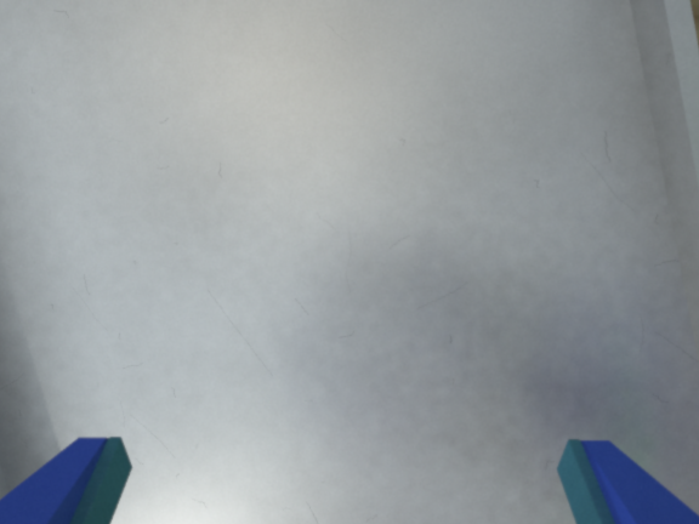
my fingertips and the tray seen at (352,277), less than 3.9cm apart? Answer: no
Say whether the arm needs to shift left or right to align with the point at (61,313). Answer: left
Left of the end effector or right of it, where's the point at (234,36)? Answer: left
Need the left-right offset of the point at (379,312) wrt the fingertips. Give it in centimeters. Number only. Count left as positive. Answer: -0.8
